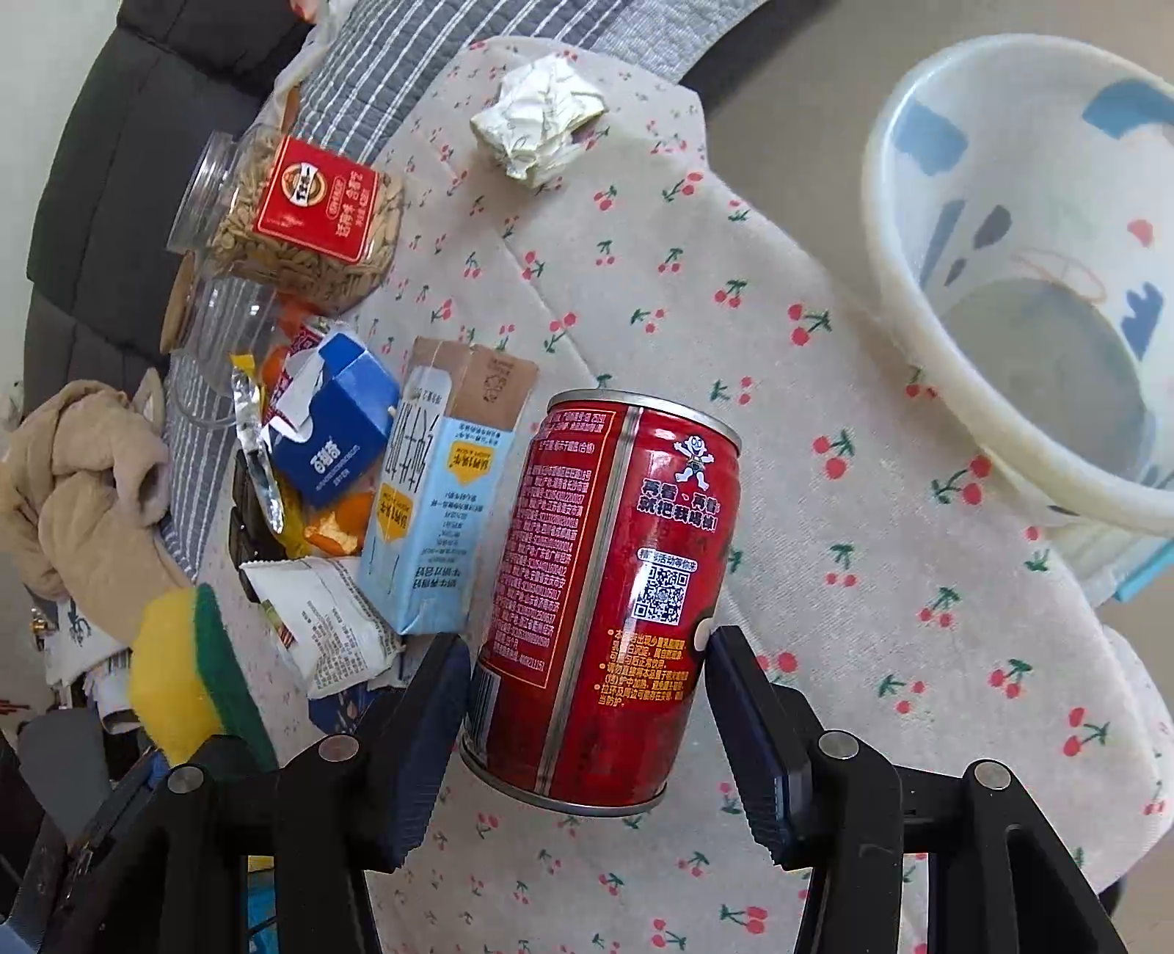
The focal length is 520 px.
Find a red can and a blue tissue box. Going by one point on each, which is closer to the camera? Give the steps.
Red can: at (606, 588), depth: about 9.8 cm
Blue tissue box: at (331, 441), depth: about 25.1 cm
Depths: 9.8 < 25.1
Closer to the camera: red can
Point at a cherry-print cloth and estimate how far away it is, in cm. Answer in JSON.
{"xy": [844, 588], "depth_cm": 13.0}
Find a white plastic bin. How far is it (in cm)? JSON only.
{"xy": [954, 382], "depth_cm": 11.2}
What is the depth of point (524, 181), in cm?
20.8
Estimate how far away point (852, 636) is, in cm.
12.6
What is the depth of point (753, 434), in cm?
15.3
